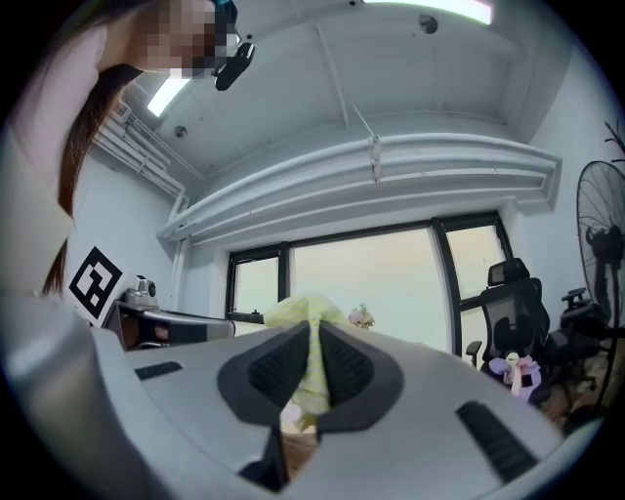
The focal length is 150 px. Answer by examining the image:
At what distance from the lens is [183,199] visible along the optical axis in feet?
6.64

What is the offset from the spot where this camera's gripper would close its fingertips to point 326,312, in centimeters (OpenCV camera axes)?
(1.6, 0.0, 1.1)

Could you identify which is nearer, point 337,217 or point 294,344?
point 294,344

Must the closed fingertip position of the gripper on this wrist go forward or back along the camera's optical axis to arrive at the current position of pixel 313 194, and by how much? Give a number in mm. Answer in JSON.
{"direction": "forward", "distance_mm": 1224}

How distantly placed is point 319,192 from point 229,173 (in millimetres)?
1858

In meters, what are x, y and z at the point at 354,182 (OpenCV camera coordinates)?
(0.330, -0.564, 1.142)

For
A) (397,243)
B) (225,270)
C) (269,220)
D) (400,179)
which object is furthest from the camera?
(225,270)

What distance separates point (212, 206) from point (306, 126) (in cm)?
164.8

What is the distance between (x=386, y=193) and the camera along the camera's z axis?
49.62 inches

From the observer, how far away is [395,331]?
1184 mm

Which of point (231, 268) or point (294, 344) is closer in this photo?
point (294, 344)

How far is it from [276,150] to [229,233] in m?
1.36

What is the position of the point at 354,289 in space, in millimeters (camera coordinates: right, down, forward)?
(401, 405, 1438)

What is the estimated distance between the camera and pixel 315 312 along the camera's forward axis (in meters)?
0.12

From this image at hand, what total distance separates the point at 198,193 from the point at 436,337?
4090 mm

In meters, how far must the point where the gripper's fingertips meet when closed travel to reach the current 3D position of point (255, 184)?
1.24

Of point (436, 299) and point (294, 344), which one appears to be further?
point (436, 299)

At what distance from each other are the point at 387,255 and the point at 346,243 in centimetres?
45.6

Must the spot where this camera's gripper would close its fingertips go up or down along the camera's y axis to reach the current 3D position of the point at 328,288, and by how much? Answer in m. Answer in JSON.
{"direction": "down", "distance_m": 0.362}

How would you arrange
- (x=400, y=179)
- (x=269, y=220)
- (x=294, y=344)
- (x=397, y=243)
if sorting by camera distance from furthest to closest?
(x=269, y=220) > (x=397, y=243) > (x=400, y=179) > (x=294, y=344)

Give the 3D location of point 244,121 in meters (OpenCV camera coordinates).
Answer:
(-0.979, -1.776, 1.537)

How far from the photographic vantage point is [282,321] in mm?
124

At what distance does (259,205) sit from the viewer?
4.505ft

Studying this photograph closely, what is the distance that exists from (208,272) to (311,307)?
2188mm

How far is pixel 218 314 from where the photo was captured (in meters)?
1.64

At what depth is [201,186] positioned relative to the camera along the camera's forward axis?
7.760ft

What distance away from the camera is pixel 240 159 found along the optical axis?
2.09 m
